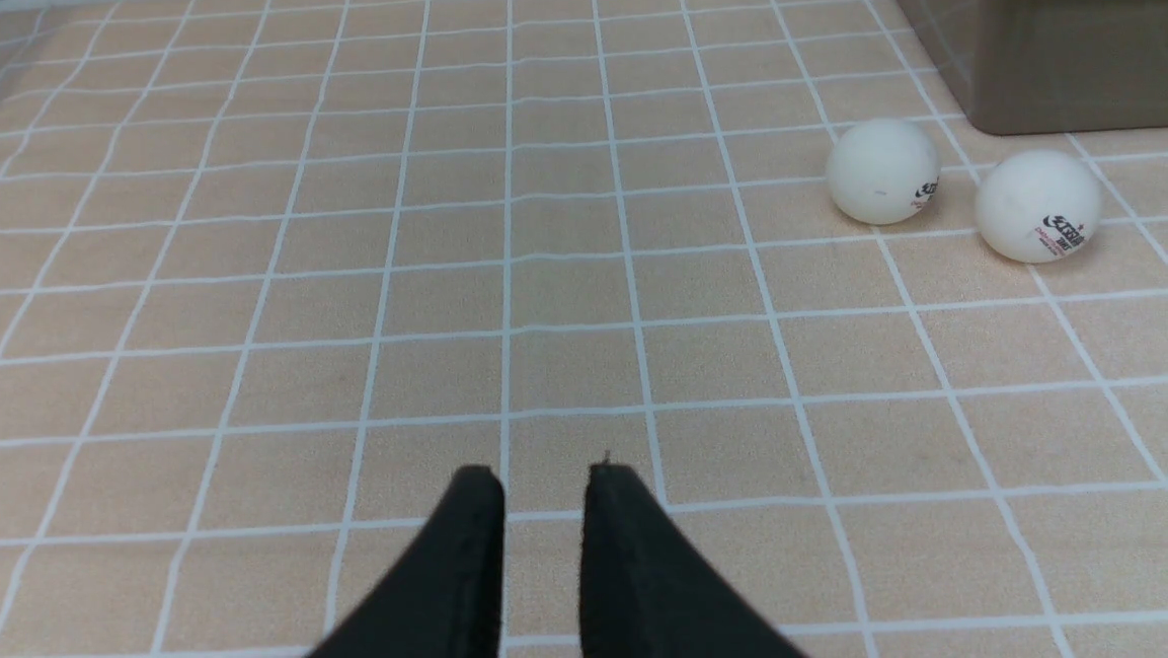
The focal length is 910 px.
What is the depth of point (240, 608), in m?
0.26
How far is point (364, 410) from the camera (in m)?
0.31
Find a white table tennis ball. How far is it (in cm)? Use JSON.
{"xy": [1039, 193], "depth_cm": 31.3}
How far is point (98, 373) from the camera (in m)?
0.33
